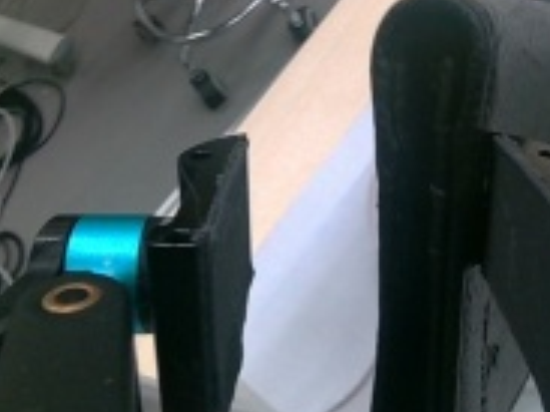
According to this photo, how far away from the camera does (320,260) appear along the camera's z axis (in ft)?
1.080

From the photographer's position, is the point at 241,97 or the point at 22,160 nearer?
the point at 241,97

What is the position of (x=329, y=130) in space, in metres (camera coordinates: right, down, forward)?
(0.032, -0.044, 0.380)

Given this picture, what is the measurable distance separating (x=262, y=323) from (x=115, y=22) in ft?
4.284

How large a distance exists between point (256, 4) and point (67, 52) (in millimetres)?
510

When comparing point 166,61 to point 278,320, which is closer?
point 278,320

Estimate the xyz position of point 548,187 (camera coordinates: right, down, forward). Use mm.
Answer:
(37, -2, 87)

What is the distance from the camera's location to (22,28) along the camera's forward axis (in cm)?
150.5

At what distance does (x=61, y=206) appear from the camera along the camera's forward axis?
1350 millimetres

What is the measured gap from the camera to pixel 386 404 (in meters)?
0.138

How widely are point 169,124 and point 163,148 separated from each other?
0.052 metres

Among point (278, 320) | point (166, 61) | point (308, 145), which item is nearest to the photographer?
point (278, 320)

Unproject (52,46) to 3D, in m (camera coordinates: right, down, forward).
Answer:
(-0.483, -0.349, 1.442)

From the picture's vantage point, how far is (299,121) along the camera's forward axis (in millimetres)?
394

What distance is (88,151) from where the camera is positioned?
1374 mm

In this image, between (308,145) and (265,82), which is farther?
(265,82)

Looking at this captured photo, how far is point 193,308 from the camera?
84 millimetres

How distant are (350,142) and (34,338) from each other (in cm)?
29.5

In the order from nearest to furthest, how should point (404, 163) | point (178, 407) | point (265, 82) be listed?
point (178, 407)
point (404, 163)
point (265, 82)

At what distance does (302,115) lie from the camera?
39.4 cm

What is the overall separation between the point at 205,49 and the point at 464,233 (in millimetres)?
1278

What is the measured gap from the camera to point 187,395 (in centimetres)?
8.7

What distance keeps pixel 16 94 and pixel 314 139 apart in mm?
1314
